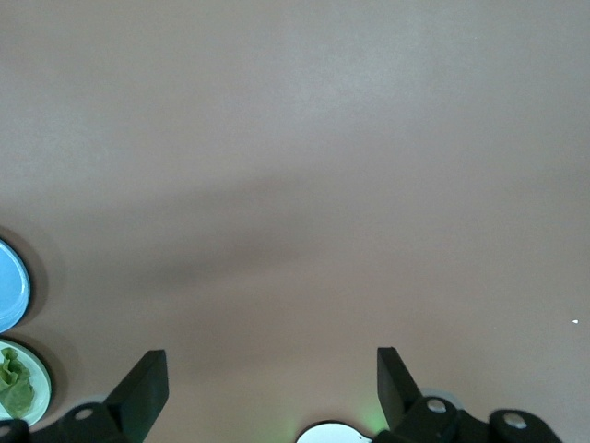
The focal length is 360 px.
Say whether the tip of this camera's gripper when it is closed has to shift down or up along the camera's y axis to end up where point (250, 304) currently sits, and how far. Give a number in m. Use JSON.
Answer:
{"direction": "down", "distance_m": 0.081}

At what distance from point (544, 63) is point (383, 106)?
0.796ft

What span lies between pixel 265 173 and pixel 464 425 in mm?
491

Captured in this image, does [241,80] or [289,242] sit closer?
[241,80]

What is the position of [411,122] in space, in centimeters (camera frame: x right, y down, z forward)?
(17.4, -15.3, 54.2)

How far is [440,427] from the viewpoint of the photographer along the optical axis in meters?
0.10

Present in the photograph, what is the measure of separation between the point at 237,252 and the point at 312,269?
0.13 metres

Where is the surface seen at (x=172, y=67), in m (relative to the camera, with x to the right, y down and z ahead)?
(-0.183, -0.228, 0.521)

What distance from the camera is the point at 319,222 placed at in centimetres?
58.2

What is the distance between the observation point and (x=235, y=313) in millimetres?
625

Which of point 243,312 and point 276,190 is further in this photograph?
point 243,312

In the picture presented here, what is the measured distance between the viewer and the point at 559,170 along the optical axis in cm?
56.1

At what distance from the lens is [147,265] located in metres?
0.60

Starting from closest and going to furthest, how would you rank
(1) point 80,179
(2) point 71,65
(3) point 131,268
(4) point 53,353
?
(2) point 71,65 < (1) point 80,179 < (3) point 131,268 < (4) point 53,353

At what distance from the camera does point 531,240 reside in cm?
59.2

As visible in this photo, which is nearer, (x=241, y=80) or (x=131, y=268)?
(x=241, y=80)

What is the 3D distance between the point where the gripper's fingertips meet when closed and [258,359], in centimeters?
52.5

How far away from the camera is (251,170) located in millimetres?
560

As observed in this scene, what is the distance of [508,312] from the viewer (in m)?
0.63

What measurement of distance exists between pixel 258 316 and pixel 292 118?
33.8 cm

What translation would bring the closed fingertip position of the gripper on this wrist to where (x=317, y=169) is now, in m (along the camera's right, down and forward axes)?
(0.043, -0.144, 0.396)

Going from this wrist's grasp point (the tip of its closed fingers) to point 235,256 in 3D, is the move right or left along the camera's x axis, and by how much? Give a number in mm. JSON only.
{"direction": "left", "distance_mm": 92}

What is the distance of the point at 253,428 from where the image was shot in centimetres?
69.1

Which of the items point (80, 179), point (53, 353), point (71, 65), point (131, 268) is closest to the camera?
point (71, 65)

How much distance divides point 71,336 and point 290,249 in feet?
1.41

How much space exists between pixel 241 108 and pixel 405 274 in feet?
1.25

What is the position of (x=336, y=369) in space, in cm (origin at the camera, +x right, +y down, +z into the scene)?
(7.4, 27.0, 65.7)
